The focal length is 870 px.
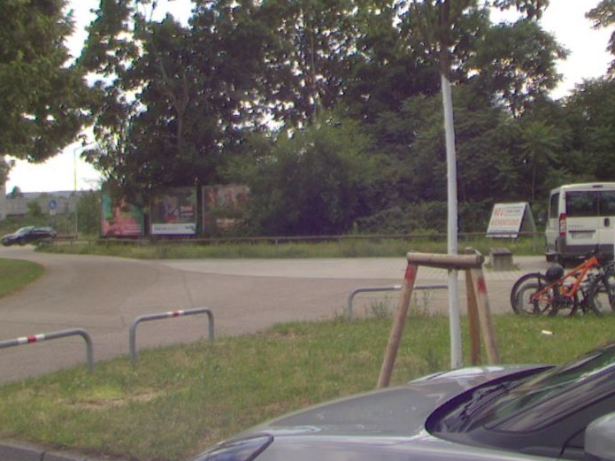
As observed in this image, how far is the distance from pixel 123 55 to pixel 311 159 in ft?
55.3

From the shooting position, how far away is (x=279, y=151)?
44.1 meters

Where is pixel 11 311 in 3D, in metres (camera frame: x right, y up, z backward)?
(-5.15, -1.37, -15.22)

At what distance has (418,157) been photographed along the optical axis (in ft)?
159

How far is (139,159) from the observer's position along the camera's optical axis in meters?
51.5

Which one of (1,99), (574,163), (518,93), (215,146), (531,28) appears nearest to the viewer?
(531,28)

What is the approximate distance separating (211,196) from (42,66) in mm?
32253

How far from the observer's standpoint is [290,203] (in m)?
45.6

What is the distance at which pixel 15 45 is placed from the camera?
19.4m

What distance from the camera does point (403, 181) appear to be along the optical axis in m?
47.0

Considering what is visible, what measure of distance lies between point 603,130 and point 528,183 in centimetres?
471

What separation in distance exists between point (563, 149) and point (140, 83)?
25647 millimetres

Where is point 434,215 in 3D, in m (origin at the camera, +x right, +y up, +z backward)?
(6.35, 0.72, -43.20)

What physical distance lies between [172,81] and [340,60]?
23.7 m

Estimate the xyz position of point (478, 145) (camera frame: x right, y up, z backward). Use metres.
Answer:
(8.68, 4.16, -43.94)

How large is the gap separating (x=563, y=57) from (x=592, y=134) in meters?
4.24

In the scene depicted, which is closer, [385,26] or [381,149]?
[385,26]

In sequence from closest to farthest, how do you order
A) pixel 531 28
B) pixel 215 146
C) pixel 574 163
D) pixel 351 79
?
1. pixel 531 28
2. pixel 574 163
3. pixel 215 146
4. pixel 351 79

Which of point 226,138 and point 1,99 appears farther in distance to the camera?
point 226,138

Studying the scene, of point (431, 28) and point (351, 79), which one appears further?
point (351, 79)

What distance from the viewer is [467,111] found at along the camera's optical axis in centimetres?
4723

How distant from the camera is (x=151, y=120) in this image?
54.8 metres

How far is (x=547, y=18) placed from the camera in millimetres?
5963
